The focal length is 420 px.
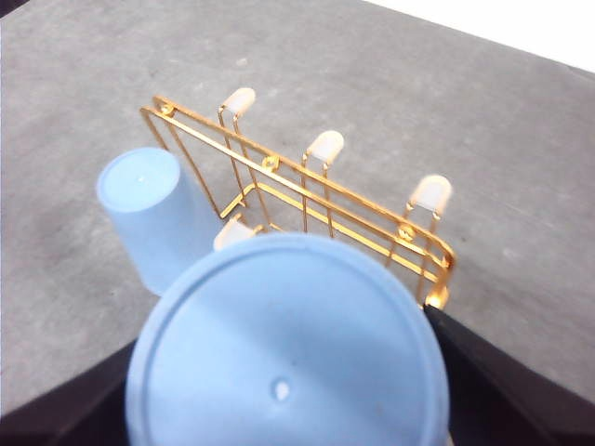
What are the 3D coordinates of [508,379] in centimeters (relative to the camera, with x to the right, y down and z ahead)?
(3.9, 3.1, 8.2)

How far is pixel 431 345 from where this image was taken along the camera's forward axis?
8.1 centimetres

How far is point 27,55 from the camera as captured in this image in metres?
0.63

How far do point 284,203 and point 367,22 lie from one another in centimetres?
31.4

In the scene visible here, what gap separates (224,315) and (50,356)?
37.2cm

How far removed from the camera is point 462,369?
87 millimetres

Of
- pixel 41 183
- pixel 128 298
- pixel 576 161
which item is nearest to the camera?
pixel 128 298

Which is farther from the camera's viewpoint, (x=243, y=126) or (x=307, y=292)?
(x=243, y=126)

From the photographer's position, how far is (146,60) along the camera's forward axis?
590 mm

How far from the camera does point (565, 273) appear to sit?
37.0 cm

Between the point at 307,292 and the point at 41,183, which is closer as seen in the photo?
the point at 307,292

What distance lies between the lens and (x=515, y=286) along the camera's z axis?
0.37 m

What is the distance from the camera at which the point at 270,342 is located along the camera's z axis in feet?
0.27

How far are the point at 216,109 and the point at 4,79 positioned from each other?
0.34 meters

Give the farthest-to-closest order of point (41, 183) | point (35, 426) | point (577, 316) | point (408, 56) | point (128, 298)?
point (408, 56) > point (41, 183) > point (128, 298) > point (577, 316) > point (35, 426)

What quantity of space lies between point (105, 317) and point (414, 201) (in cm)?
30.2

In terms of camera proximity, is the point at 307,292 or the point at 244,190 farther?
the point at 244,190

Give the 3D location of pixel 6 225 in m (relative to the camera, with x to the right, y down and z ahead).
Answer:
(-0.326, 0.004, 0.459)

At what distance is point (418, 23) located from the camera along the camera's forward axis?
0.57m

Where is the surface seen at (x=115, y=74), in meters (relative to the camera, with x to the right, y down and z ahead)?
(-0.260, -0.202, 0.580)

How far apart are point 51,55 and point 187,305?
689 mm

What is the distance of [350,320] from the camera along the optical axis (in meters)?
0.08

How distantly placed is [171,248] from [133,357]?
226mm
